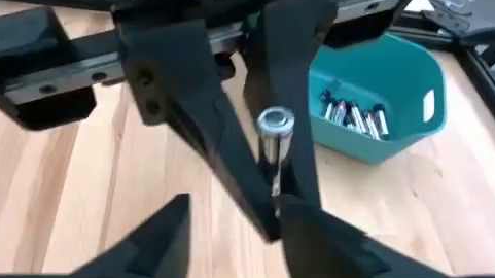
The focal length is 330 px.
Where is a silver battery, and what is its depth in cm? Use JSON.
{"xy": [276, 122], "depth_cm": 10.7}
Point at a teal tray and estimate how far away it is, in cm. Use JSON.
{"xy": [383, 72], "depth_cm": 41.3}
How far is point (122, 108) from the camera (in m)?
0.372
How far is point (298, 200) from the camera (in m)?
0.100
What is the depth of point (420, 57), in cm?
38.2
